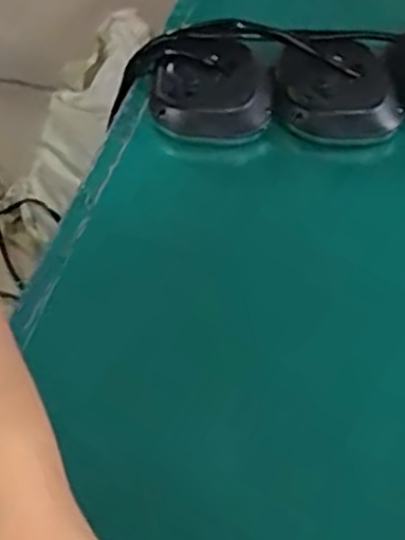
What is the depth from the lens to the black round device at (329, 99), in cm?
70.9
